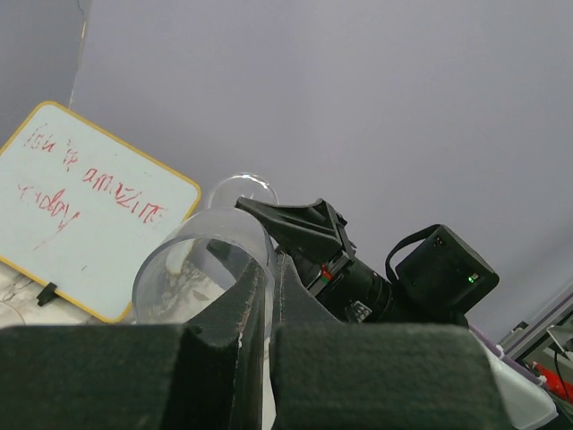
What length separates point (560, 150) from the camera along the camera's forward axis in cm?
53.0

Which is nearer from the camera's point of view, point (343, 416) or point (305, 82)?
point (343, 416)

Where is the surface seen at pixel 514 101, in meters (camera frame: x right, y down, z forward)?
(0.340, -0.178, 0.525)

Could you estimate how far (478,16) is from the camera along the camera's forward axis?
50.1 centimetres

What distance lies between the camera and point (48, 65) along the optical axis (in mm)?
678

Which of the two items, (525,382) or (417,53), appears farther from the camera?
(417,53)

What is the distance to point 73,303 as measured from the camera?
1.908 feet

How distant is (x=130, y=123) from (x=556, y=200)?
0.814m

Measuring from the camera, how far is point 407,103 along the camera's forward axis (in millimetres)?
571

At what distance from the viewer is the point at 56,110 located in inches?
25.15

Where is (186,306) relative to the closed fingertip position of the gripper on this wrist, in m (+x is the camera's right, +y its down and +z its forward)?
(-0.040, 0.021, 0.010)

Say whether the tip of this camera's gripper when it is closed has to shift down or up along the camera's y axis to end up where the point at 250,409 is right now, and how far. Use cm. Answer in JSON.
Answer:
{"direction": "down", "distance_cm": 2.5}

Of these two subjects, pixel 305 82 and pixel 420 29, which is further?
pixel 305 82

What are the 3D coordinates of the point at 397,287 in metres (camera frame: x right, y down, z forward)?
(0.097, 0.061, 0.314)

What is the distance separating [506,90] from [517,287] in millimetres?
340

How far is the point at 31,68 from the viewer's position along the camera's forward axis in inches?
25.70

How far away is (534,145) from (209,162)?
574 mm

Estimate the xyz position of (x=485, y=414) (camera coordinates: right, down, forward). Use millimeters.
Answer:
(16, 16, 29)

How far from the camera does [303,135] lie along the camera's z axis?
25.30 inches

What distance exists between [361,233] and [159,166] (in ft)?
1.298

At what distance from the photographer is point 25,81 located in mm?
656

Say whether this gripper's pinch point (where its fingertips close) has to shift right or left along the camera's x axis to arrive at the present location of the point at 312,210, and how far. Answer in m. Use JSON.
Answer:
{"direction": "right", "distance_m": 0.026}

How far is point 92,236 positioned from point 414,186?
1.860 ft

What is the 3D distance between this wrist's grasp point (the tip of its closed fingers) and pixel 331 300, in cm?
15.3

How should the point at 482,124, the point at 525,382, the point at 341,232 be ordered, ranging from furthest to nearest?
the point at 482,124, the point at 525,382, the point at 341,232

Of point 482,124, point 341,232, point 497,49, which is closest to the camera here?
point 341,232

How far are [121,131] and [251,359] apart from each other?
0.806m
